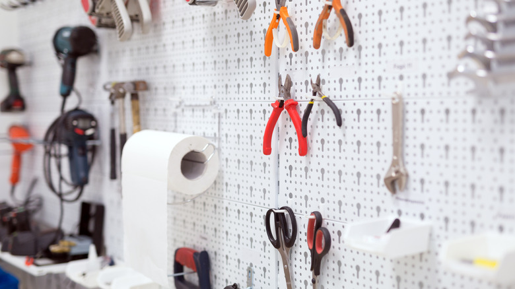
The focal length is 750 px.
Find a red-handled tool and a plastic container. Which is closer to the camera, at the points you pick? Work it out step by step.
Red-handled tool: at (291, 112), depth ≈ 167.6 cm
Plastic container: at (390, 240), depth ≈ 141.6 cm
Depths: 141.6 < 167.6
Closer to the camera: plastic container
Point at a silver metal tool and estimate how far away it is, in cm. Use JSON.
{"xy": [397, 141], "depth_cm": 150.1}
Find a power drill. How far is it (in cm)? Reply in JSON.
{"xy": [76, 142], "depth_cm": 233.2}
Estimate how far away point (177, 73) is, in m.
2.04
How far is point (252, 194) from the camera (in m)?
1.82
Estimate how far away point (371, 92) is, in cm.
155.3
